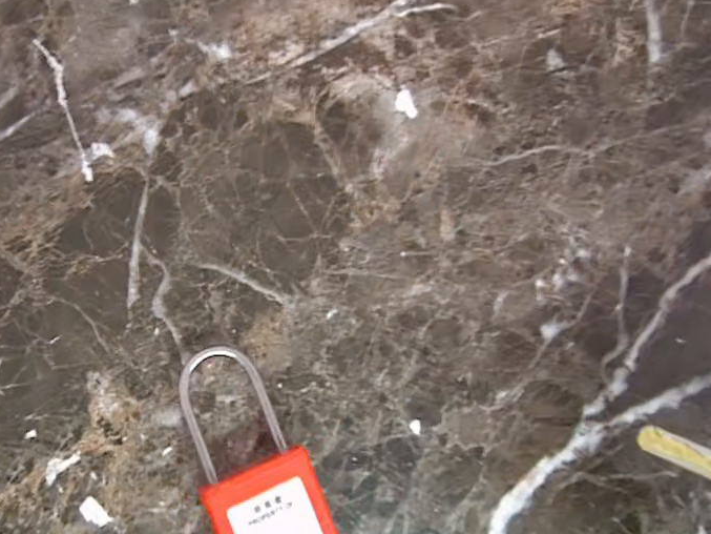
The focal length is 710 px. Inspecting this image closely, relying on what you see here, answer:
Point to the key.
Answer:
[692, 458]

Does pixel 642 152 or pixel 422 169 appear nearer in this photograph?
pixel 422 169

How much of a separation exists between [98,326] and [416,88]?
0.155 m

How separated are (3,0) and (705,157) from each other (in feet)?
0.960

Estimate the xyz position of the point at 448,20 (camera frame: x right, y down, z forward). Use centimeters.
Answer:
(3.4, -9.4, 31.2)

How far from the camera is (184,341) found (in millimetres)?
252

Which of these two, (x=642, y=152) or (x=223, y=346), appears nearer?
(x=223, y=346)

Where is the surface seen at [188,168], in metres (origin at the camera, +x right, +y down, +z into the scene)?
(-0.065, -0.035, 0.265)

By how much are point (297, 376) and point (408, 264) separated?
61 mm

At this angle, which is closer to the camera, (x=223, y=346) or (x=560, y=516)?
(x=223, y=346)

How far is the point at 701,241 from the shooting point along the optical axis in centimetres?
32.9

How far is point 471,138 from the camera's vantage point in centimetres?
30.5

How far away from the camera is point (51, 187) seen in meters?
0.246

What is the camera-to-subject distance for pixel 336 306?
273mm

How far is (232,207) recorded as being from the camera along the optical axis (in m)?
0.267

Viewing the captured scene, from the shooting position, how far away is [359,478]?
0.264 meters

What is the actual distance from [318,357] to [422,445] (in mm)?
50

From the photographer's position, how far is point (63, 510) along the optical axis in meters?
0.227
